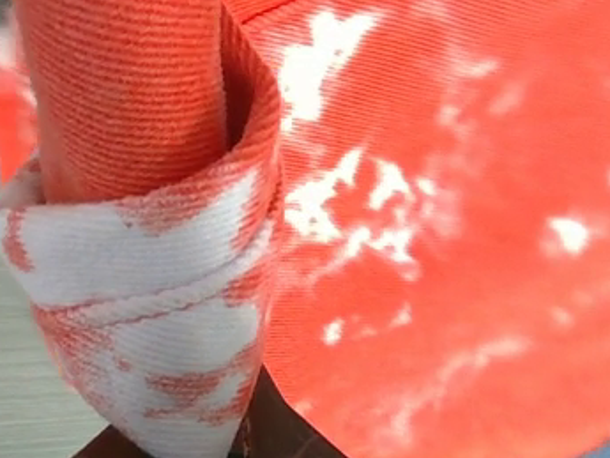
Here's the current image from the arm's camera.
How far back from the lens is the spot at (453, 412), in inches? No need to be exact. 14 inches.
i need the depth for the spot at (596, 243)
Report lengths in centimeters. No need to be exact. 32 centimeters or so.
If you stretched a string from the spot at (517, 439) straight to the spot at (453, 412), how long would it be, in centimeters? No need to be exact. Just about 6 centimeters.
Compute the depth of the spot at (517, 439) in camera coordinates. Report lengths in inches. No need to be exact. I'd estimate 15 inches.
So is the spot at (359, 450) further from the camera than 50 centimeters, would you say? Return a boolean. false
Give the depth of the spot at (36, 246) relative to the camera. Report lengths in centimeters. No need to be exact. 7 centimeters from the camera.
